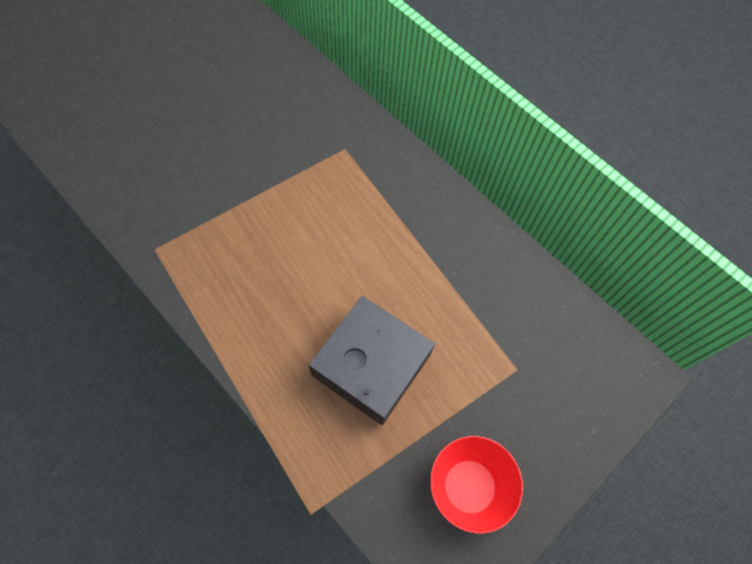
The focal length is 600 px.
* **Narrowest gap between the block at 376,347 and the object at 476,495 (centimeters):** 10
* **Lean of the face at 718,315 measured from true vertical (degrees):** 0
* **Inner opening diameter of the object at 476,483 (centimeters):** 14
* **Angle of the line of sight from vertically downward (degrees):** 24
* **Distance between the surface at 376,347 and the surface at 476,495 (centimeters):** 29
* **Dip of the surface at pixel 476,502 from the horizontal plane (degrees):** 0
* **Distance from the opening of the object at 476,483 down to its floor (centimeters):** 6
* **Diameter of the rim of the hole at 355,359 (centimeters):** 4
